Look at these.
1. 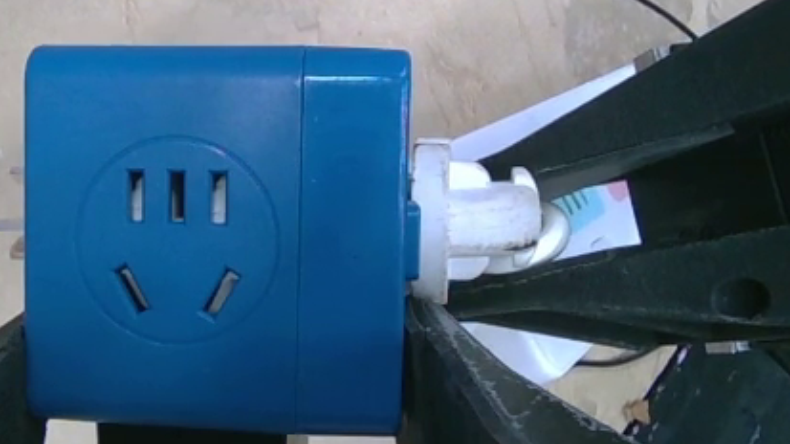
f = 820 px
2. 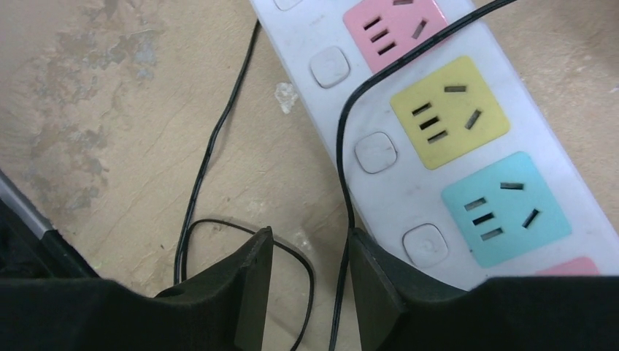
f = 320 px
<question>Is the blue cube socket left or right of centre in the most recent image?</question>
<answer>right</answer>
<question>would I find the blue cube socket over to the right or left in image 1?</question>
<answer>left</answer>
